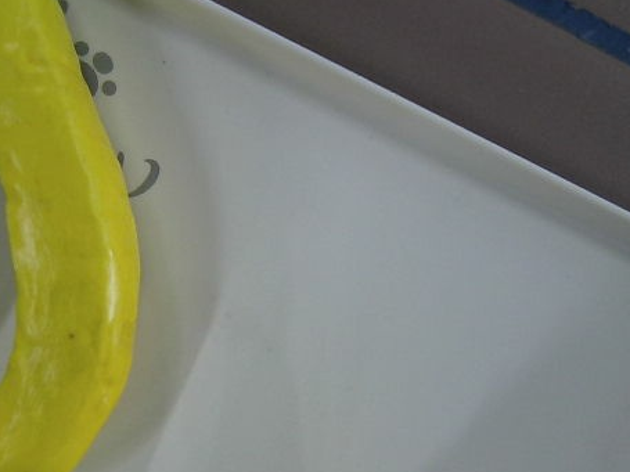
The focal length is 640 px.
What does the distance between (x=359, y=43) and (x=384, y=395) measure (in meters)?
0.124

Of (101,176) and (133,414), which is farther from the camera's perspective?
(133,414)

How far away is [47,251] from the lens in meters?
0.193

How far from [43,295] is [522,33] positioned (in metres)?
0.181

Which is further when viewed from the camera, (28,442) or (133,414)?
(133,414)

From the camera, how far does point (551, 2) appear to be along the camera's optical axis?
22.6cm

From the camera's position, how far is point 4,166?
0.632ft

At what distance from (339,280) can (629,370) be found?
0.359ft

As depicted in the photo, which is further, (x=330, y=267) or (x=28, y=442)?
(x=330, y=267)

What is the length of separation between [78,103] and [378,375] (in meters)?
0.134

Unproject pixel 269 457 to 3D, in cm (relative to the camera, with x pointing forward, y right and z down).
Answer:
(22.7, -1.6, 7.8)

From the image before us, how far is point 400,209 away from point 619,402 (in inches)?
4.16

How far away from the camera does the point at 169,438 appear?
22.5 centimetres

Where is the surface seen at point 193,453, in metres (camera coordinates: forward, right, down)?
(0.226, -0.043, 0.077)

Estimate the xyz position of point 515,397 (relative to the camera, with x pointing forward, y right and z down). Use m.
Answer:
(0.230, 0.072, 0.058)

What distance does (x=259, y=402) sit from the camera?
22.6 cm

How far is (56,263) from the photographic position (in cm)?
19.4

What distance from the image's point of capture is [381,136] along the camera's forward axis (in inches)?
8.82

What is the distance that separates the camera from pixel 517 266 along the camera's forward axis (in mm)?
228

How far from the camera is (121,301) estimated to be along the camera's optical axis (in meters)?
0.198

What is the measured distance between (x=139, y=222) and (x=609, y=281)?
16.7 cm
